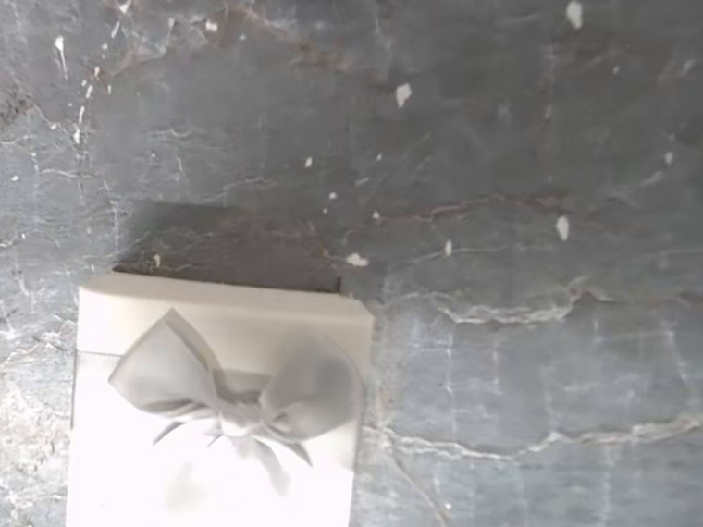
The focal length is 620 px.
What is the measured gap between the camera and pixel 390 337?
205 mm

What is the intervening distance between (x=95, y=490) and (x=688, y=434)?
0.577 ft

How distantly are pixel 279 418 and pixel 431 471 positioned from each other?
0.225 ft

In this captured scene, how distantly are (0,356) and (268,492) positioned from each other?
9.7 centimetres

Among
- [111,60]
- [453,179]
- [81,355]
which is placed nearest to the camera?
[81,355]

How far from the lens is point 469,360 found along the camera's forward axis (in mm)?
210

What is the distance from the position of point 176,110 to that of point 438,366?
110 millimetres

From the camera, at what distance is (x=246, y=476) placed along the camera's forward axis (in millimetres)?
164

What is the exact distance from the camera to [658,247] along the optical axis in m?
0.215

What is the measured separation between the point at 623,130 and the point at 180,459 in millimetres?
154

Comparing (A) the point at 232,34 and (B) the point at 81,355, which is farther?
(A) the point at 232,34

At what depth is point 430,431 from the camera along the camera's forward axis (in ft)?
0.692

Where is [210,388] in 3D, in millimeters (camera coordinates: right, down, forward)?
(-38, 31, 160)

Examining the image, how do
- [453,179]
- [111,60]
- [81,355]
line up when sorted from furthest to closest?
1. [453,179]
2. [111,60]
3. [81,355]

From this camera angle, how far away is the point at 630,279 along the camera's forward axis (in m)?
0.215

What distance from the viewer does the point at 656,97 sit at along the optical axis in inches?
8.26

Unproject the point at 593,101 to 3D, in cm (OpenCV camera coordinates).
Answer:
(6.5, -4.4, 20.7)

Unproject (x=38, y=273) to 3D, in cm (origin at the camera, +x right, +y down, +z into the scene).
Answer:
(-10.1, 0.3, 18.3)

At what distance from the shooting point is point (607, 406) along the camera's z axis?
0.219 m

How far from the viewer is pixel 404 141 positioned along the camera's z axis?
0.651 ft

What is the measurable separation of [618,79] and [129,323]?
155 millimetres

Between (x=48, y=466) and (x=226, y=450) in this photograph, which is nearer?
(x=226, y=450)
